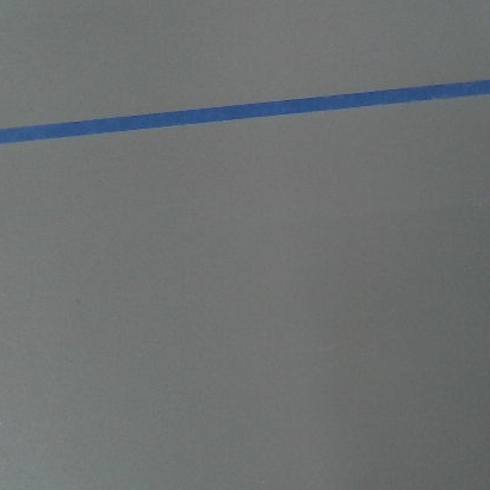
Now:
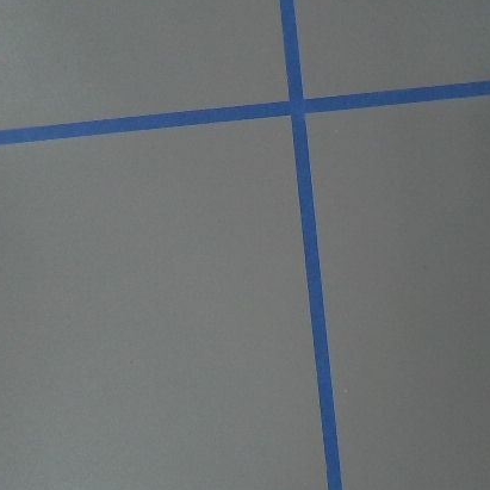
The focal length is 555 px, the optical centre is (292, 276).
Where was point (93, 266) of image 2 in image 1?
out of view
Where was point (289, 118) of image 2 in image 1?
out of view
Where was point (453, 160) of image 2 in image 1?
[105, 196]
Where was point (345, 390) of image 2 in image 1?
[2, 427]
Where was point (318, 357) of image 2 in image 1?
out of view
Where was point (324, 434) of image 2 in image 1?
out of view
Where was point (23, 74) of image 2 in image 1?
out of view
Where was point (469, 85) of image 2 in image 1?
[119, 120]
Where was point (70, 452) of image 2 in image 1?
out of view
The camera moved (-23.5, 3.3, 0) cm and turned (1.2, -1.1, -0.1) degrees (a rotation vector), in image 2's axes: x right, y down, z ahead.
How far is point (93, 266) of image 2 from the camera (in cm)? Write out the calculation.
Same point in image 1: out of view, so can't triangulate
Estimated depth ≈ 39.1 cm
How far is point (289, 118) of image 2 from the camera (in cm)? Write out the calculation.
Same point in image 1: out of view, so can't triangulate
Estimated depth ≈ 38.8 cm
